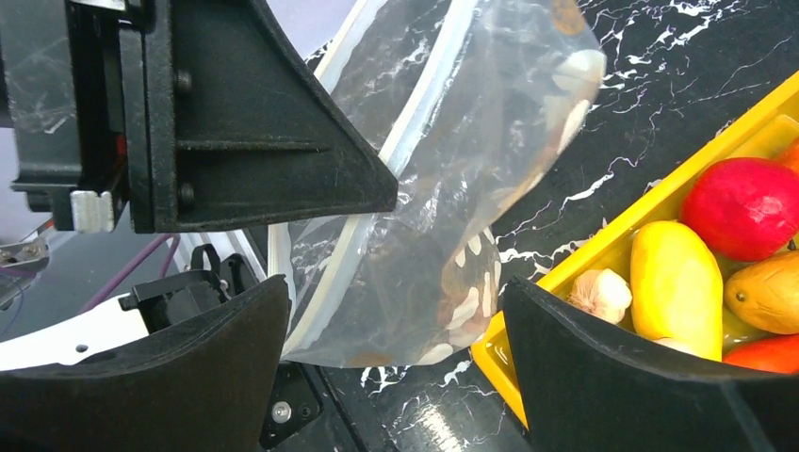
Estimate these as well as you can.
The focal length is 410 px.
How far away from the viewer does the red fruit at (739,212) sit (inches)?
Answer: Depth: 11.6 in.
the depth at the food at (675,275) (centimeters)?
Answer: Looks like 30.4 cm.
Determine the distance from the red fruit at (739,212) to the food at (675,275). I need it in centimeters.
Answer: It comes to 6.3 cm.
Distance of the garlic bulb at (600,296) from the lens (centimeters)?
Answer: Approximately 32.1 cm.
